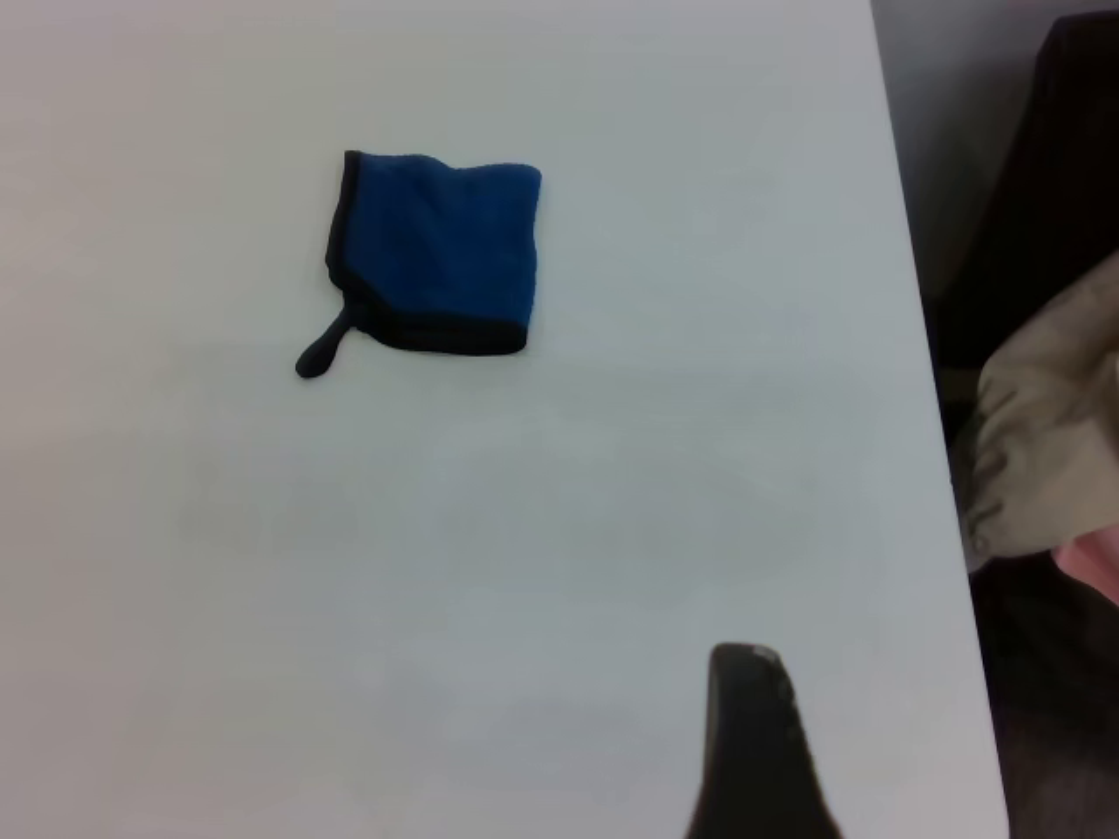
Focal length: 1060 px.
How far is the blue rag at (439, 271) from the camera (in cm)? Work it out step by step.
Real size ≈ 10.8 cm
Edge pixels: (328, 263), (533, 279)
Size in the image = √((533 - 328)² + (279 - 263)²) = 206 px
Distance from the camera = focal length × real size / size in the image = 1060 × 10.8 / 206 = 55.6 cm
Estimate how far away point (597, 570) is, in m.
0.49
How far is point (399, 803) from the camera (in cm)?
44.0
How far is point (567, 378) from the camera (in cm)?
53.5
